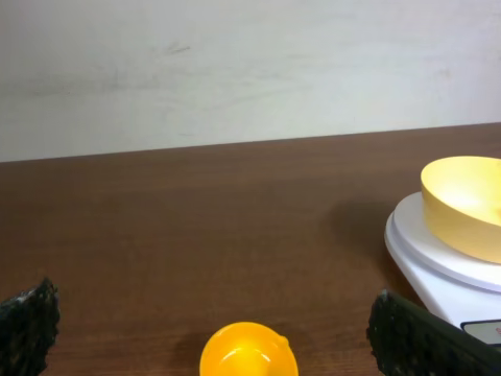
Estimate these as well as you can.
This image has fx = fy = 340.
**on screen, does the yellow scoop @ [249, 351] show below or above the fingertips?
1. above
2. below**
2.

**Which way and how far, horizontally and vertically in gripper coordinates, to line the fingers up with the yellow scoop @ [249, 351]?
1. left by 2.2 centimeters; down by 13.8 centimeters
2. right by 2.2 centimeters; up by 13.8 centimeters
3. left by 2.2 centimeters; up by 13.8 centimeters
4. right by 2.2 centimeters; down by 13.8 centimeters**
4.

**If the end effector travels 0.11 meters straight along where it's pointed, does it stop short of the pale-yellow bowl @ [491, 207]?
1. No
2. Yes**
2.

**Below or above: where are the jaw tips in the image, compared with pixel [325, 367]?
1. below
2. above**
2.

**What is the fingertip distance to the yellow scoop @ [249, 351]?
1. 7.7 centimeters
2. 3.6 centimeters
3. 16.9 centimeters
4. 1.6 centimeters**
3.

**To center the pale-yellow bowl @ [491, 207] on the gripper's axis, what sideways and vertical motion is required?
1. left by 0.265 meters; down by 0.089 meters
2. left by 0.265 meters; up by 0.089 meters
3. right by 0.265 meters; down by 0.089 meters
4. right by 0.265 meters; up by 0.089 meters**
3.

